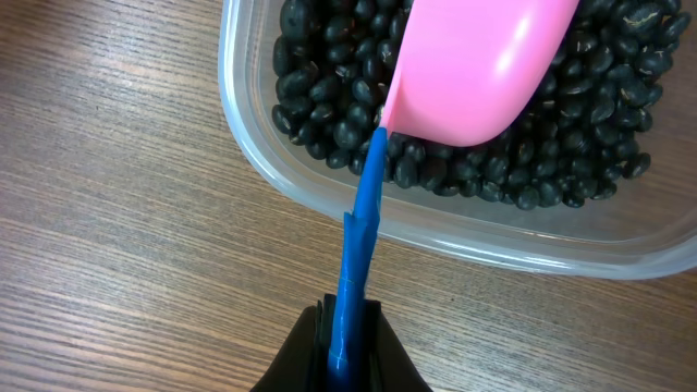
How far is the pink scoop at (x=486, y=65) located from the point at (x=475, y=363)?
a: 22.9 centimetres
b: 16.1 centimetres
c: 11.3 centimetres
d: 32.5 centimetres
b
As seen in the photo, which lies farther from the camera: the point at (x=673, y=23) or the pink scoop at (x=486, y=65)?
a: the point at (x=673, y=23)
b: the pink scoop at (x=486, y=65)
a
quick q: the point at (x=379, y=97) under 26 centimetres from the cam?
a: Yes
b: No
a
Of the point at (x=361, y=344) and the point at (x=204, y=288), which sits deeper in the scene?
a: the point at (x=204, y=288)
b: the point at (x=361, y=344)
a
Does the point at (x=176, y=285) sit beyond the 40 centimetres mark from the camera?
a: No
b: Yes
a
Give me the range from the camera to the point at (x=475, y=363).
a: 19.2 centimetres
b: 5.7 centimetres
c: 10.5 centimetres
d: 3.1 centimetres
a
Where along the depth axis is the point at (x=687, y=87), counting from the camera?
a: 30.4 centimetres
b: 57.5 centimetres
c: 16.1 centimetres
c
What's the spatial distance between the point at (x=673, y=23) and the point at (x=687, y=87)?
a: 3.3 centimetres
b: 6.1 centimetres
b
